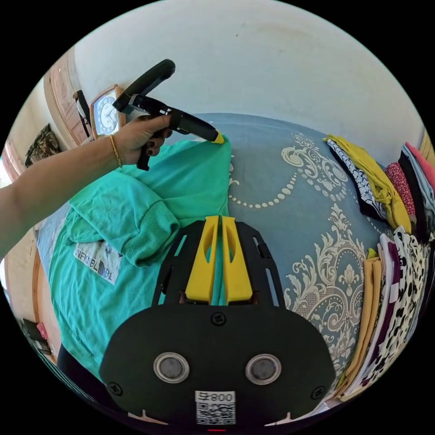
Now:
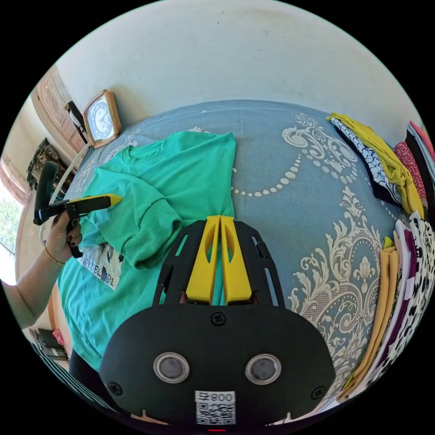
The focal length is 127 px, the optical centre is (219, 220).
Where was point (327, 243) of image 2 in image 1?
[315, 251]
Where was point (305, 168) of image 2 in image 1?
[299, 186]
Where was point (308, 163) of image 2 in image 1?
[302, 181]
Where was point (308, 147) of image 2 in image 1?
[303, 166]
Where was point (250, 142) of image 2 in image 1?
[252, 158]
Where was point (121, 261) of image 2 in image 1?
[120, 256]
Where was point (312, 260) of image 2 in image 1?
[302, 265]
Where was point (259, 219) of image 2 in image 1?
[258, 228]
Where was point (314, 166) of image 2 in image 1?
[307, 185]
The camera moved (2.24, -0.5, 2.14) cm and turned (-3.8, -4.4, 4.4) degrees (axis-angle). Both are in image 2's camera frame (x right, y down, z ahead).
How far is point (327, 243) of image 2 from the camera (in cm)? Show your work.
Same point in image 1: (315, 251)
Lens distortion: too large to triangulate
Depth: about 14.1 cm
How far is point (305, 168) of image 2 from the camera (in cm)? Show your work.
Same point in image 1: (299, 186)
Lens distortion: too large to triangulate
Depth: about 20.0 cm
